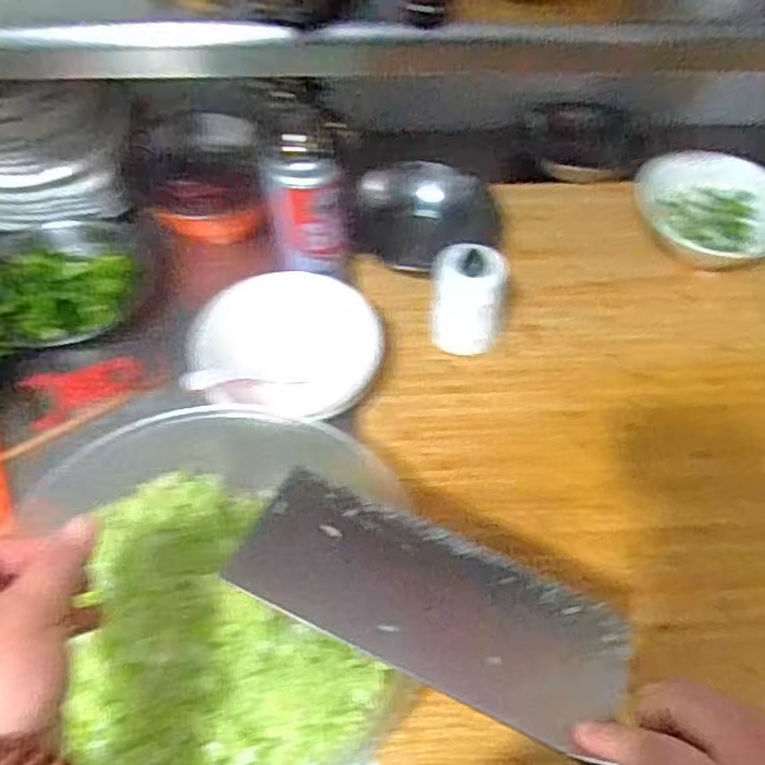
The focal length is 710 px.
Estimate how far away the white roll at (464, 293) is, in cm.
66.0
